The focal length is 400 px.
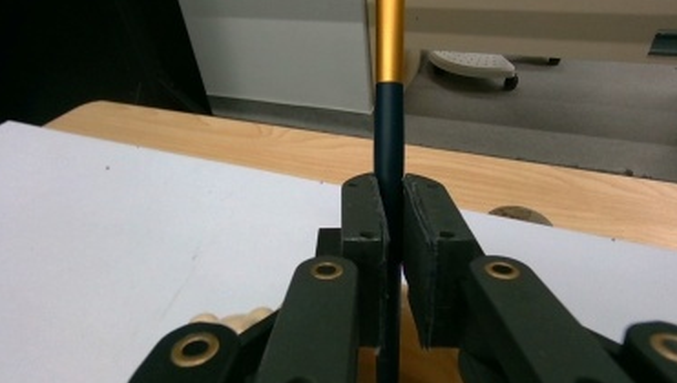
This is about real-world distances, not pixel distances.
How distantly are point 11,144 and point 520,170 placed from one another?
1.653ft

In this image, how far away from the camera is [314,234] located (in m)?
0.270

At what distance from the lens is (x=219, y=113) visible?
5.505 ft

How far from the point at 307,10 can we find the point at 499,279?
4.641ft

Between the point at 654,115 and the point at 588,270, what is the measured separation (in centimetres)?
160.7

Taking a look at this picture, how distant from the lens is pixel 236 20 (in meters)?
1.442

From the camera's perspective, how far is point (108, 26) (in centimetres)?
116.4

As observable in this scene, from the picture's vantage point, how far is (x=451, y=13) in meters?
1.202

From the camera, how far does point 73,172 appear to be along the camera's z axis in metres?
0.369

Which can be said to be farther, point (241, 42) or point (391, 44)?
point (241, 42)

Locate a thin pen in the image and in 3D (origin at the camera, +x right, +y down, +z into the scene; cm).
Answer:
[389, 103], at (1.1, -1.9, 8.6)

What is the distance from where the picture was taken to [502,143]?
1.384 metres

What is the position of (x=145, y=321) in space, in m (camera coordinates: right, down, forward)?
(-0.110, 0.075, 0.232)

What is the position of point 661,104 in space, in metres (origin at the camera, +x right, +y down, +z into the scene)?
(1.246, -0.334, 1.458)

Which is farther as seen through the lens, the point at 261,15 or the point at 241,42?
the point at 241,42

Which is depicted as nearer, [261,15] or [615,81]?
[261,15]

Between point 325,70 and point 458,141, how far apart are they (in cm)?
55.0

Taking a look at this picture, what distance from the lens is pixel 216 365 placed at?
0.055 meters
